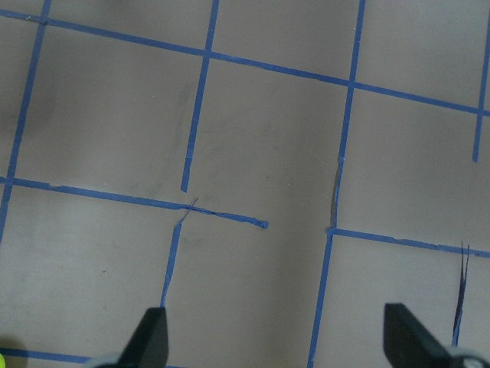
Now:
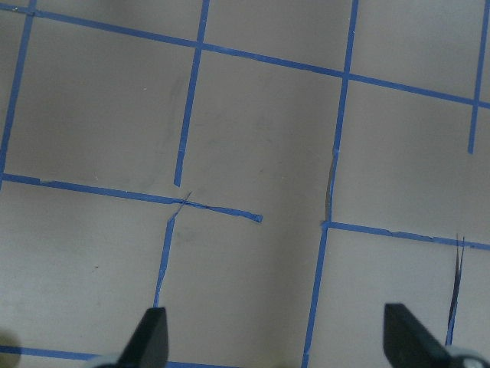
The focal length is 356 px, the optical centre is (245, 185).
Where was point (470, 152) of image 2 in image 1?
[475, 161]
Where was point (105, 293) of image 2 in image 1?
[111, 297]
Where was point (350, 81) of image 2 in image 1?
[355, 90]
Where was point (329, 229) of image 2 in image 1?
[334, 236]
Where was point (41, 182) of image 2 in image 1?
[51, 186]
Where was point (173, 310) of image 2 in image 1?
[178, 314]
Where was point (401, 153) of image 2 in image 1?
[406, 161]
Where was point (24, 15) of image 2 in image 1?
[36, 24]
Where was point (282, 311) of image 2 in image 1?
[287, 317]
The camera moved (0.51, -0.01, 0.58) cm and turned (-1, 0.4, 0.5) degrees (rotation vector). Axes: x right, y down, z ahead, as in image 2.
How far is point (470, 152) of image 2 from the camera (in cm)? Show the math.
Match in image 1: (475, 161)
Lens distortion: small
Without the rotation = (475, 161) rotated by (1, -0.4, -0.5) degrees = (472, 153)
Parallax in x = 472 - 470 = 2 px, too small to triangulate
Depth ≈ 59.5 cm
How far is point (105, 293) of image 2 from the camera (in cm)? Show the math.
Match in image 1: (111, 297)
Lens distortion: small
Without the rotation = (111, 297) rotated by (1, -0.4, -0.5) degrees = (110, 292)
Parallax in x = 110 - 105 = 5 px, too small to triangulate
Depth ≈ 51.5 cm
